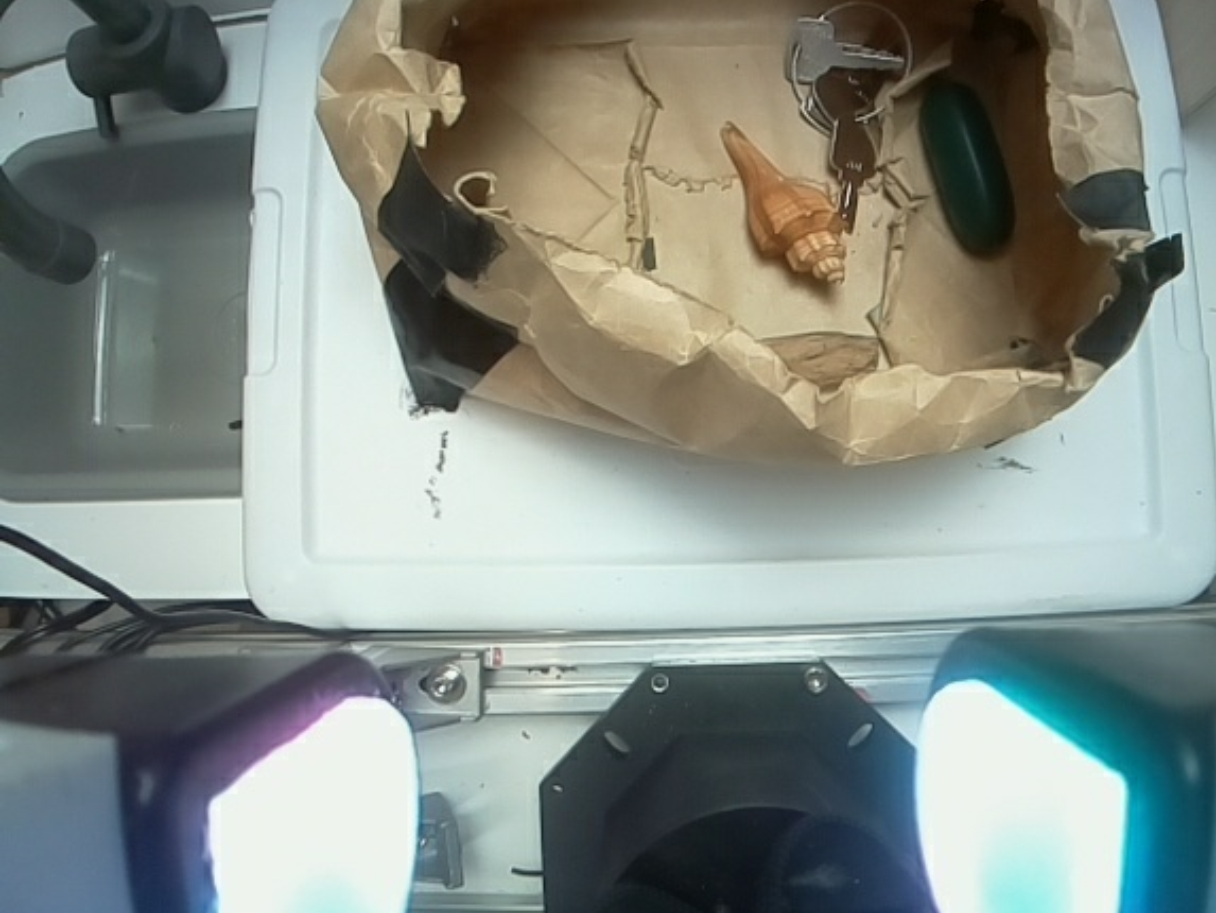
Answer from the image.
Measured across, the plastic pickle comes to 3 cm.
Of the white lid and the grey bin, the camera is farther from the grey bin.
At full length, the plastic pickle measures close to 8 cm.
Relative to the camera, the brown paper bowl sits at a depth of 17 cm.
